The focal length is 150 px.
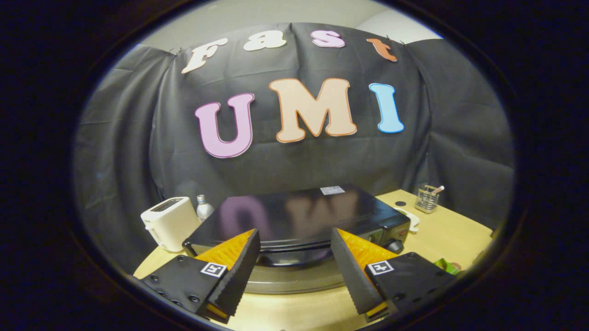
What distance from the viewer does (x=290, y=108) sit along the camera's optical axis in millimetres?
559

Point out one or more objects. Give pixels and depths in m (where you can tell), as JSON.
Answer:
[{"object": "black toaster oven", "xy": [299, 220], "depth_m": 0.209}, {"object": "white toaster", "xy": [169, 223]}, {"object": "wooden table", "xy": [451, 234]}, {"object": "wire holder", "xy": [427, 199]}]

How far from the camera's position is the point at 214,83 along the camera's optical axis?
500 mm

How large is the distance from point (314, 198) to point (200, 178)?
0.567 meters

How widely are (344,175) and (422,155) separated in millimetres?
571

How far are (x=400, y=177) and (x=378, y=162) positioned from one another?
0.629 ft

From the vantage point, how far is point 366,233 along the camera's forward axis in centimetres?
15.8

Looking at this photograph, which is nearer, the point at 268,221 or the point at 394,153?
the point at 268,221

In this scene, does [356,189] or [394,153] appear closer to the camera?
[356,189]

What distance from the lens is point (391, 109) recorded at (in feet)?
1.957

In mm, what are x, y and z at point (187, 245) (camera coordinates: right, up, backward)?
(-149, -114, -138)

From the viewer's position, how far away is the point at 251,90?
52.6 cm

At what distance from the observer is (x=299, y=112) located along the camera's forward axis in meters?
0.565

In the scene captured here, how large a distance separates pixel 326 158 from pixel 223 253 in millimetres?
583

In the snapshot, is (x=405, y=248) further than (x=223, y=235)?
Yes

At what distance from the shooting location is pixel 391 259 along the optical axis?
0.207 feet

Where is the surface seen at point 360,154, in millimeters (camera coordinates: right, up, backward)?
(280, 90, -633)

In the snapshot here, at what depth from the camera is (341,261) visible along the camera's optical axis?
97 millimetres
